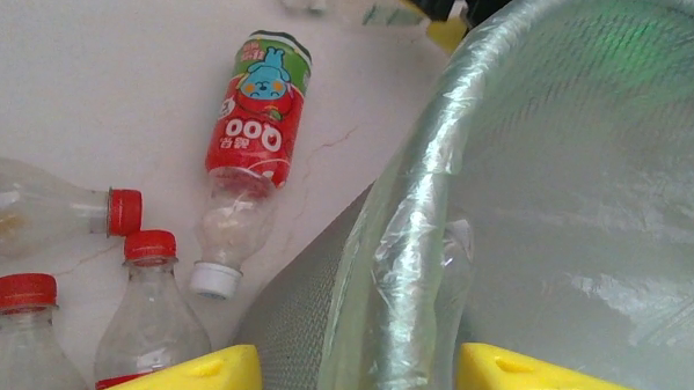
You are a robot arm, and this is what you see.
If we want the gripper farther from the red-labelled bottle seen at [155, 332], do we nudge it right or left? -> Right
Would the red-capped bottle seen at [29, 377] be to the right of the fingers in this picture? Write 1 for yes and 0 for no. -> 0
